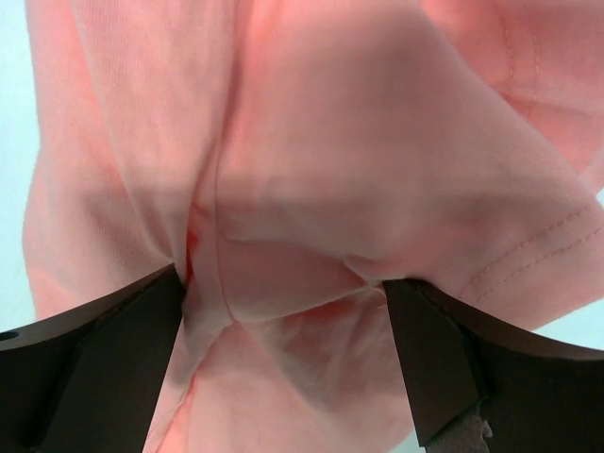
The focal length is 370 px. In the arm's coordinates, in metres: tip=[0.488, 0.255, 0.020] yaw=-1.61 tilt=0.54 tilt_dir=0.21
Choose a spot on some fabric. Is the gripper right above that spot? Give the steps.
Fabric: pixel (307, 151)
Where the gripper would land: (286, 273)
Error right in the image ≈ 0.010 m
Error up in the image ≈ 0.050 m
Image right, in the arm's axes = (cos(yaw), sin(yaw)) = (cos(-1.61), sin(-1.61)) = (-0.039, -0.999)
Image up, in the arm's axes = (-sin(yaw), cos(yaw)) = (0.999, -0.039)
Move = error right * image right + error up * image up = 0.010 * (-0.039, -0.999) + 0.050 * (0.999, -0.039) = (0.050, -0.012) m
Goal = tip + move = (0.488, 0.255) + (0.050, -0.012) = (0.538, 0.243) m
Distance to move = sqrt(0.050^2 + (-0.012)^2) = 0.051 m
Lined up (within 0.02 m)? 0.051 >= 0.02, so no
